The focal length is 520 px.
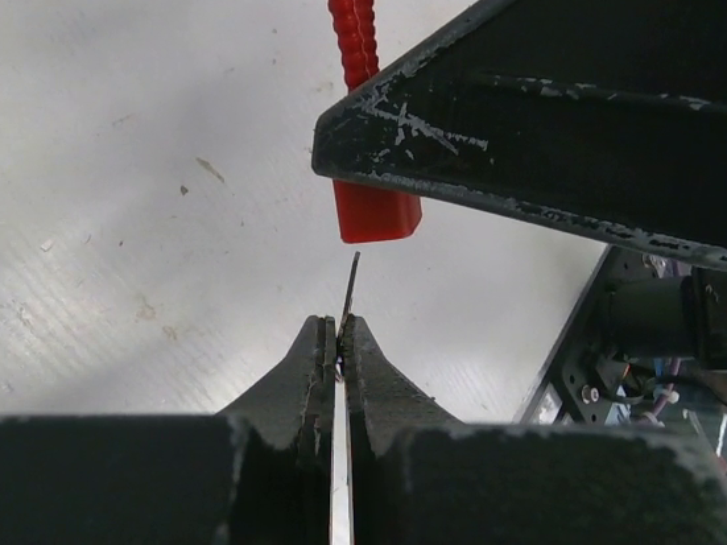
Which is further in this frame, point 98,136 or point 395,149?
point 98,136

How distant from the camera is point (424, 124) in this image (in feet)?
0.34

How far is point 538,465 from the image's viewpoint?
0.107ft

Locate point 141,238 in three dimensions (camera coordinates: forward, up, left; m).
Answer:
(0.202, 0.014, 0.089)

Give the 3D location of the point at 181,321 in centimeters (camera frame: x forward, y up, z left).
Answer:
(20.9, -2.0, 7.5)

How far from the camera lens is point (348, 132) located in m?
0.11

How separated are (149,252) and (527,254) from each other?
26.5cm

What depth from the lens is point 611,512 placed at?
0.101 feet

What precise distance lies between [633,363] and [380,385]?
411 mm

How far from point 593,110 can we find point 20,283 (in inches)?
7.18

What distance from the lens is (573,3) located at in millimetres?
90

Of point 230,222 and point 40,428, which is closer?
point 40,428

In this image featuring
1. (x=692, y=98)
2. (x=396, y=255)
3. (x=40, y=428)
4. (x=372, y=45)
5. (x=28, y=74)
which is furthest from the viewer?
(x=396, y=255)

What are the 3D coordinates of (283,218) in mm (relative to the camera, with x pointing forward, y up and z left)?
(246, 26, 39)

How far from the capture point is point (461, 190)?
102mm

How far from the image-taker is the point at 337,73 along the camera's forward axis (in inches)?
11.05

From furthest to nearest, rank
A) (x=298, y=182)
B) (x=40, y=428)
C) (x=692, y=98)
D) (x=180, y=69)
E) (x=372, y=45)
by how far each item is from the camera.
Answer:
(x=298, y=182) → (x=180, y=69) → (x=372, y=45) → (x=692, y=98) → (x=40, y=428)

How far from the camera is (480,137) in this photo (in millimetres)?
100

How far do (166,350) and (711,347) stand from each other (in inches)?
13.57

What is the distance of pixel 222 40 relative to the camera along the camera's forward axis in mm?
237

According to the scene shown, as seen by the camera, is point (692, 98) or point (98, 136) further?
point (98, 136)

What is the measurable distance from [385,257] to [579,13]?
0.659 feet

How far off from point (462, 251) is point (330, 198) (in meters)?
0.10
